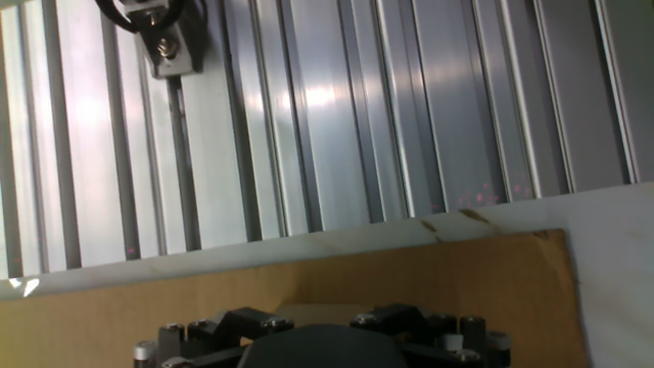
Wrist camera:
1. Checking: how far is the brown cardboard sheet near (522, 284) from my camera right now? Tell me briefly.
The depth is 22.3 cm.
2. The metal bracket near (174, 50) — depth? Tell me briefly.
About 30.5 cm from the camera.
